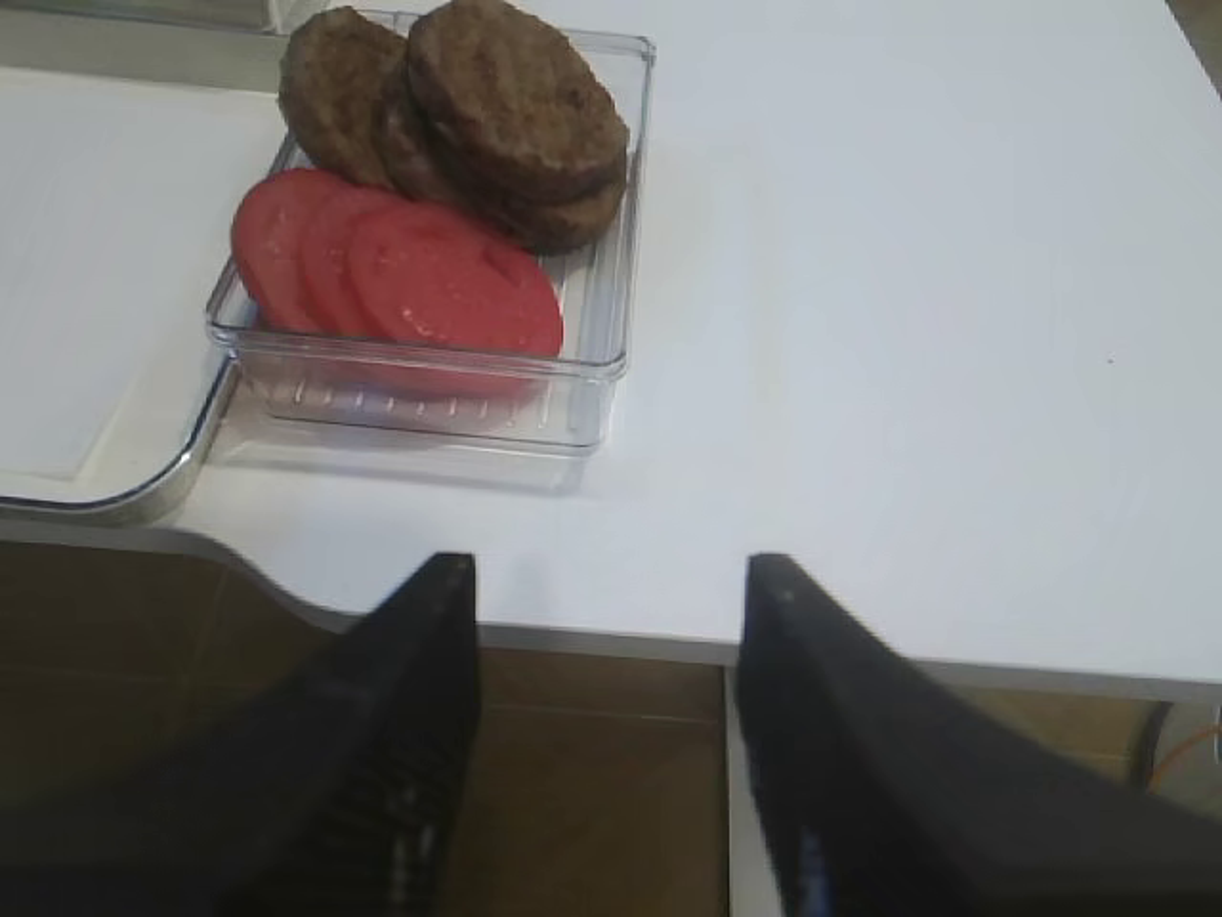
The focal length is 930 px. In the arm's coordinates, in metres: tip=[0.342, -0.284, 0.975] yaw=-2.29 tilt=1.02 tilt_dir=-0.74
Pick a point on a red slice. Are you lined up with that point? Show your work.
Red slice: pixel (273, 214)
Spot straight below the gripper: (593, 881)
Offset right in the image ≈ -0.111 m
Offset up in the image ≈ 0.195 m
Image right, in the arm's axes = (cos(yaw), sin(yaw)) = (cos(-2.29), sin(-2.29)) = (-0.659, -0.752)
Image up, in the arm's axes = (-sin(yaw), cos(yaw)) = (0.752, -0.659)
Move = offset right * image right + offset up * image up = -0.111 * (-0.659, -0.752) + 0.195 * (0.752, -0.659) = (0.220, -0.045) m
Target = tip + move = (0.342, -0.284) + (0.220, -0.045) = (0.562, -0.329) m
Distance to move = sqrt(0.220^2 + (-0.045)^2) = 0.225 m
Lined up (within 0.02 m)? 0.225 >= 0.02, so no
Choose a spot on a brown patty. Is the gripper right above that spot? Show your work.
Brown patty: pixel (503, 85)
Spot straight below the gripper: (593, 881)
Offset right in the image ≈ -0.039 m
Offset up in the image ≈ 0.268 m
Image right, in the arm's axes = (cos(yaw), sin(yaw)) = (cos(-2.29), sin(-2.29)) = (-0.659, -0.752)
Image up, in the arm's axes = (-sin(yaw), cos(yaw)) = (0.752, -0.659)
Move = offset right * image right + offset up * image up = -0.039 * (-0.659, -0.752) + 0.268 * (0.752, -0.659) = (0.227, -0.147) m
Target = tip + move = (0.342, -0.284) + (0.227, -0.147) = (0.569, -0.431) m
Distance to move = sqrt(0.227^2 + (-0.147)^2) = 0.270 m
Lined up (within 0.02 m)? 0.270 >= 0.02, so no
